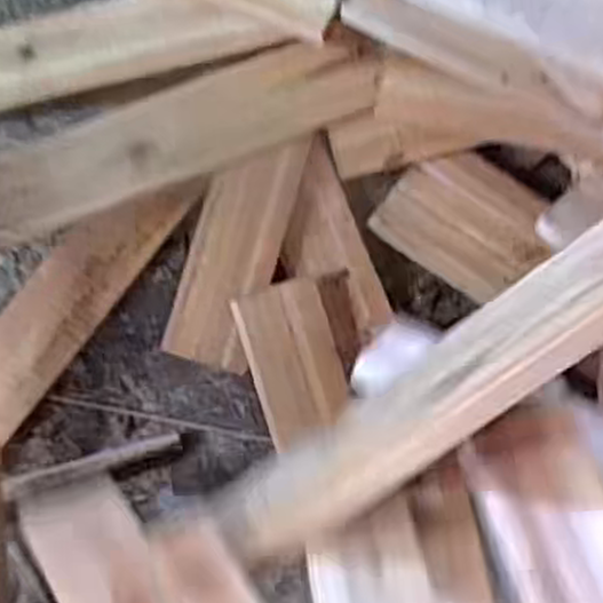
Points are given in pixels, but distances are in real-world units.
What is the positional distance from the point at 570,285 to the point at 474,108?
183 millimetres

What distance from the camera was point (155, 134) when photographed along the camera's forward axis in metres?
0.629

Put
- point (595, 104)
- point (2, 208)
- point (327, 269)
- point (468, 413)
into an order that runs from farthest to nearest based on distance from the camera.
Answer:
point (327, 269) → point (2, 208) → point (595, 104) → point (468, 413)

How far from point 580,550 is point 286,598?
0.161m

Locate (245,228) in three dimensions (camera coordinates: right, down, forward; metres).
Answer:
(-0.041, -0.054, 0.649)

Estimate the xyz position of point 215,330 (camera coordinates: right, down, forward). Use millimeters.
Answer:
(-61, 20, 640)

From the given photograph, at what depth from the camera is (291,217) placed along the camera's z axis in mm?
665

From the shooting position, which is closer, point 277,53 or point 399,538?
point 399,538

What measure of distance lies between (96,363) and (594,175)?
1.271ft

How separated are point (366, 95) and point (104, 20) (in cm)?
20.3

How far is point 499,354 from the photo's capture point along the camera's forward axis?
48.8cm

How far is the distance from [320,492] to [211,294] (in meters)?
0.181

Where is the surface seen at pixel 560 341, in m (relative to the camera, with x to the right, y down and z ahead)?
(0.131, 0.019, 0.469)

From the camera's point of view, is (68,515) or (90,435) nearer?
(68,515)

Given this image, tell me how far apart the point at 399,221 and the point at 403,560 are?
276mm

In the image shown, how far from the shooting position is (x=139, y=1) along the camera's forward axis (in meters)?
0.642

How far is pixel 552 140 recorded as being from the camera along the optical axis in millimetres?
607

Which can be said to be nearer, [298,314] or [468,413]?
[468,413]

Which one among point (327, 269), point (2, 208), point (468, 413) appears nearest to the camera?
point (468, 413)

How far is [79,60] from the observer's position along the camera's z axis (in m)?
0.662

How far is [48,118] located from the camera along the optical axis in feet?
2.266

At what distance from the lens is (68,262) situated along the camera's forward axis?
2.182ft

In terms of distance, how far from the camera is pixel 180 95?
64.3 centimetres
